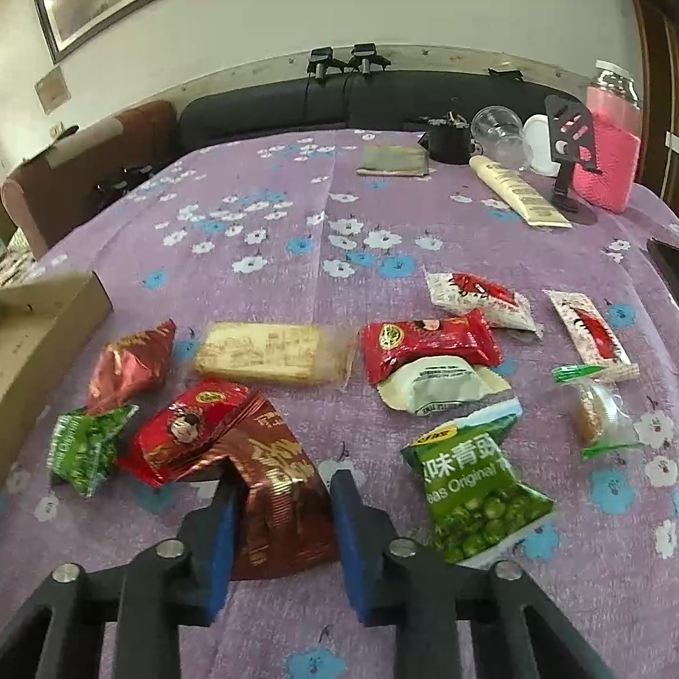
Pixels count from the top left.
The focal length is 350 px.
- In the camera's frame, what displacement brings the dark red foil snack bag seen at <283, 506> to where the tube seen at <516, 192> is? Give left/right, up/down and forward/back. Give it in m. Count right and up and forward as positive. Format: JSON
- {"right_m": 0.218, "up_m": 0.222, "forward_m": 0.138}
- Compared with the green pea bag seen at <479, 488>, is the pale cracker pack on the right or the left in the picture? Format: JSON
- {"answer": "left"}
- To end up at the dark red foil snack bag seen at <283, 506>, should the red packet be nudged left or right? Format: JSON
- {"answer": "left"}
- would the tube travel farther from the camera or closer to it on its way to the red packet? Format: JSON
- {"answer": "closer"}
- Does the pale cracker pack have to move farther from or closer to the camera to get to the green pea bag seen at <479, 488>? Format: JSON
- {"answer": "closer"}
